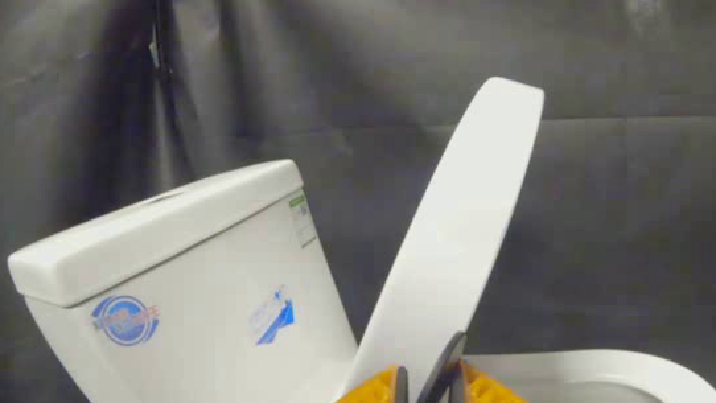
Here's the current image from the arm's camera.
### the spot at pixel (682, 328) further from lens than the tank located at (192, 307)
yes

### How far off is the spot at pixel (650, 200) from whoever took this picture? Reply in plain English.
Close to 55.6 cm.

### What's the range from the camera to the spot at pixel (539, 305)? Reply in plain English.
The camera is 68.0 cm from the spot at pixel (539, 305).

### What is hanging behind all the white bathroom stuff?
A dark grey or black sheet is hanging behind it.

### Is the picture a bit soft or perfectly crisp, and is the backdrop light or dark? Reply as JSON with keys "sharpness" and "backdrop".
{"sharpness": "a bit soft", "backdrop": "dark"}

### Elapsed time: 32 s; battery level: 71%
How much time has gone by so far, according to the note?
According to the note, 32 seconds have gone by.

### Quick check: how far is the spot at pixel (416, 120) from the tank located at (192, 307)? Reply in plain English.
Close to 50.1 cm.

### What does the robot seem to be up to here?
Raising or lowering a toilet lid

